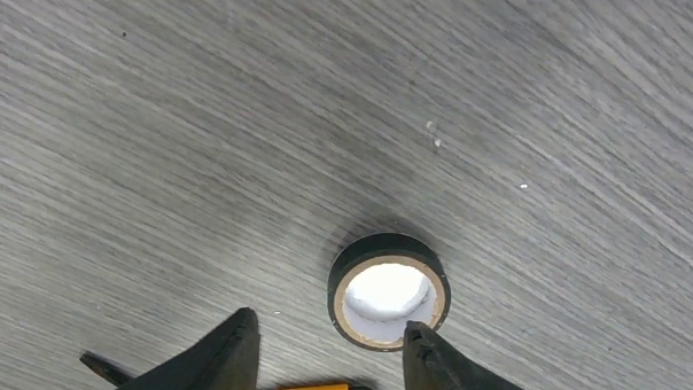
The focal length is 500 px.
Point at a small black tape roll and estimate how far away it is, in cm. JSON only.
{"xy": [368, 326], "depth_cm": 17.7}
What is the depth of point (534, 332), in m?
0.192
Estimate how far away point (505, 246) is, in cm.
17.2
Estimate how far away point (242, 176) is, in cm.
15.7
